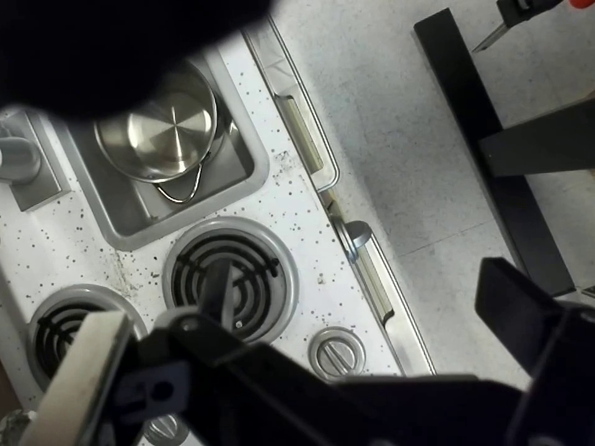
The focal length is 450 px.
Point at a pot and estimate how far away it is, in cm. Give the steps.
Position in the image: (172, 132)
Opposite edges: (124, 174), (217, 109)
Size in pixels = sqrt((217 - 124)^2 + (174 - 109)^2) = 113 px
Actual size ≈ 11.8 cm
Depth = focal length * actual size / size in pixels = 450 * 11.8 / 113 = 47.0 cm
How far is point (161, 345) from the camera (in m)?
0.107
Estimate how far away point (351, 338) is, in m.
0.423
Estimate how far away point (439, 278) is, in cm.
97.2
